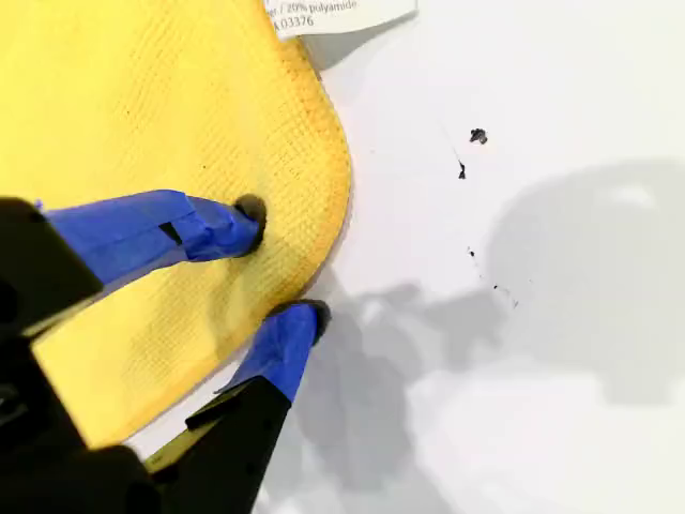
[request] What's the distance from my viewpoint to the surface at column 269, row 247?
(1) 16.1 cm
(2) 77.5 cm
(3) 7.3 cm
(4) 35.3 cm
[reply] 1
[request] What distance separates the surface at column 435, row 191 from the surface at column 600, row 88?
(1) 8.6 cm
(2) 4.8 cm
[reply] 2
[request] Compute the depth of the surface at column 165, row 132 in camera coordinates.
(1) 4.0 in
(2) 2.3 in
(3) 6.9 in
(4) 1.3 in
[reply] 3
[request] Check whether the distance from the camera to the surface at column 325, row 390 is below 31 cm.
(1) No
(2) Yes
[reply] 2
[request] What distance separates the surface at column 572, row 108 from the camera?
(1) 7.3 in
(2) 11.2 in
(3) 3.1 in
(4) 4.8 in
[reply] 4
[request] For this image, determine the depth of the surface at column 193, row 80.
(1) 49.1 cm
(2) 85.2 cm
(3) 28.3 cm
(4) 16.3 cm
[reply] 4
